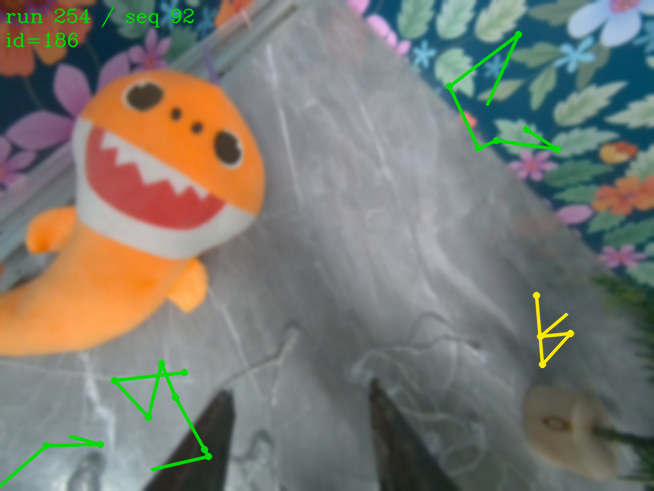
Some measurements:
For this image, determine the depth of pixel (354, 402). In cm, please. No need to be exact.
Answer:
26
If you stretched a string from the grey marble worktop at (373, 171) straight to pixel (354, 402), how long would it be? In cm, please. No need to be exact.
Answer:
25
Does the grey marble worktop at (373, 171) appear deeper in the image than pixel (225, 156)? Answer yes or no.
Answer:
yes
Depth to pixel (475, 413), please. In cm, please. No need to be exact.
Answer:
32
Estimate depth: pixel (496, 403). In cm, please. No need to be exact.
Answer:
34
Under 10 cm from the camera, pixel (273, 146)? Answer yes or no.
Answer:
no
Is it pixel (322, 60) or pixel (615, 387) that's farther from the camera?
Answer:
pixel (615, 387)
